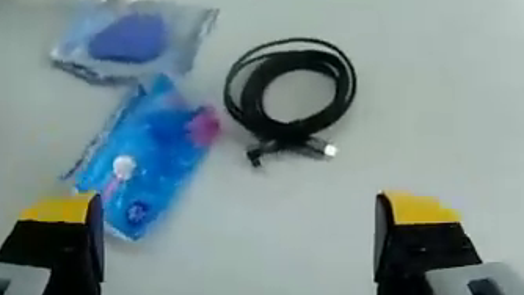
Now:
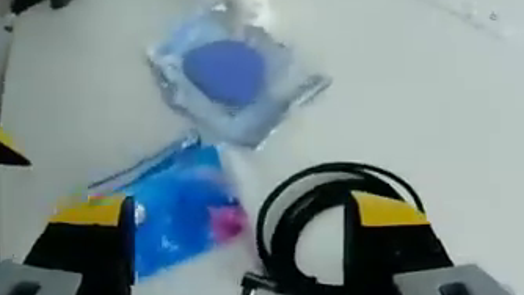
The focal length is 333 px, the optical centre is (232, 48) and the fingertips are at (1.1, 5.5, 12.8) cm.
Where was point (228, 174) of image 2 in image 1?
[183, 91]
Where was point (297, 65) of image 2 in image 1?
[187, 9]
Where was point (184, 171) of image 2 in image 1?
[147, 109]
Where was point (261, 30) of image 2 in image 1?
[143, 1]
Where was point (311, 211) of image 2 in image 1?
[261, 84]
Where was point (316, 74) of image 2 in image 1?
[205, 9]
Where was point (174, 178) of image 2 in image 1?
[142, 118]
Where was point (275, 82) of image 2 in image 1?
[177, 25]
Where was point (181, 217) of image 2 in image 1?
[165, 144]
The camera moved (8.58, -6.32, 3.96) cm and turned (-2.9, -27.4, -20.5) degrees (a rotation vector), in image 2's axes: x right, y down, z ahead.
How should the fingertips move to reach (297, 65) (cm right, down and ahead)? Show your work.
In image 1: (187, 9)
Lens distortion: small
Without the rotation = (187, 9) rotated by (2.9, 27.4, 20.5) degrees = (370, 5)
Disparity in x = 370 - 297 = 73 px
Pixels from centre = 370 - 232 = 138 px
Depth = (focal length · move right - pixels from centre · move ahead) / disparity = (333 · 8.58 - 138 · 3.96) / 73 = (2857.14 - 546.48) / 73 = 2310.66 / 73 = 31.7 cm
Right of the camera = (x - centre x) · depth / focal length = (297 - 232) · 31.7 / 333 = 6.2 cm
Down from the camera = (y - centre y) · depth / focal length = (65 - 48) · 31.7 / 333 = 1.6 cm
From the fingertips = (right, down, depth) - fingertips = (6.2, 1.6, 31.7) - (1.1, 5.5, 12.8) = (5.1, -3.9, 18.9) cm
Between the fingers? no
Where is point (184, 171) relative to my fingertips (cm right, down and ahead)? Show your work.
In image 1: (147, 109)
Lens distortion: small
Without the rotation = (147, 109) rotated by (2.9, 27.4, 20.5) degrees = (293, 86)
Disparity in x = 293 - 184 = 109 px
Pixels from centre = 293 - 232 = 61 px
Depth = (focal length · move right - pixels from centre · move ahead) / disparity = (333 · 8.58 - 61 · 3.96) / 109 = (2857.14 - 241.56) / 109 = 2615.58 / 109 = 24.0 cm
Right of the camera ≈ -3.7 cm
Down from the camera ≈ 9.5 cm
From the fingertips = (right, down, depth) - fingertips = (-3.7, 9.5, 24.0) - (1.1, 5.5, 12.8) = (-4.8, 4.0, 11.2) cm
Between the fingers? no
